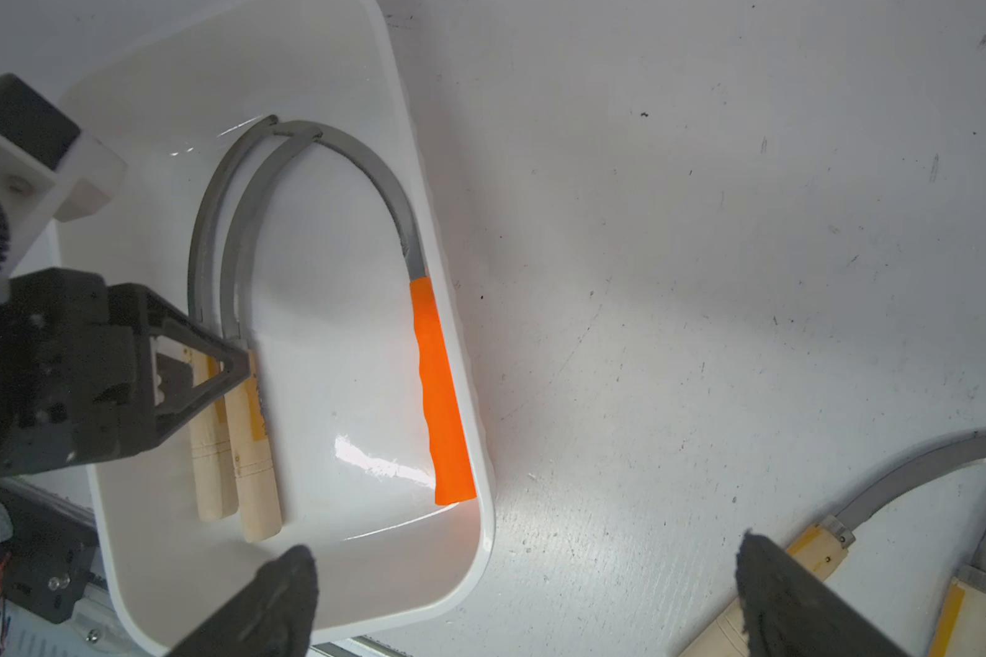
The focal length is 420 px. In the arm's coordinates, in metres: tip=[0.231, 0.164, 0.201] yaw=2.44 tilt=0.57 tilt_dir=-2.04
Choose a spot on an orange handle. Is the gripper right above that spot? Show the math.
Orange handle: pixel (446, 434)
Going straight down, the gripper lands at: (535, 428)
Offset right in the image: about -0.056 m
Offset up in the image: about -0.003 m
Image right, in the arm's axes = (cos(yaw), sin(yaw)) = (cos(2.44), sin(2.44)) = (-0.764, 0.645)
Image up, in the arm's axes = (-sin(yaw), cos(yaw)) = (-0.645, -0.764)
Move = offset right * image right + offset up * image up = -0.056 * (-0.764, 0.645) + (-0.003) * (-0.645, -0.764) = (0.045, -0.034) m
Goal = tip + move = (0.231, 0.164) + (0.045, -0.034) = (0.276, 0.130) m
Length of the move = sqrt(0.045^2 + (-0.034)^2) = 0.056 m
Lined up (within 0.02 m)? 0.056 >= 0.02, so no
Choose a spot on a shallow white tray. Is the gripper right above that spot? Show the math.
Shallow white tray: pixel (289, 54)
Going straight down, the gripper lands at: (535, 428)
Offset right in the image: about -0.165 m
Offset up in the image: about 0.235 m
Image right, in the arm's axes = (cos(yaw), sin(yaw)) = (cos(2.44), sin(2.44)) = (-0.764, 0.645)
Image up, in the arm's axes = (-sin(yaw), cos(yaw)) = (-0.645, -0.764)
Move = offset right * image right + offset up * image up = -0.165 * (-0.764, 0.645) + 0.235 * (-0.645, -0.764) = (-0.026, -0.286) m
Goal = tip + move = (0.231, 0.164) + (-0.026, -0.286) = (0.205, -0.122) m
Length of the move = sqrt((-0.026)^2 + (-0.286)^2) = 0.287 m
Lined up (within 0.02 m)? 0.287 >= 0.02, so no
